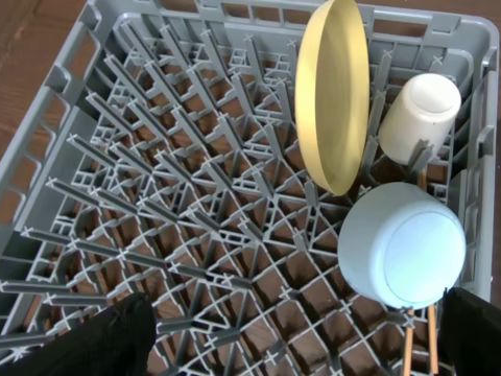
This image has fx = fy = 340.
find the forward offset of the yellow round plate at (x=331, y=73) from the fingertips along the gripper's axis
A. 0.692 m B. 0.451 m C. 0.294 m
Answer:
C. 0.294 m
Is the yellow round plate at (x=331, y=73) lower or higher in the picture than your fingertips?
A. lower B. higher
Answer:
B. higher
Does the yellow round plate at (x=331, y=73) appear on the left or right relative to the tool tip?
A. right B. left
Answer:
A. right
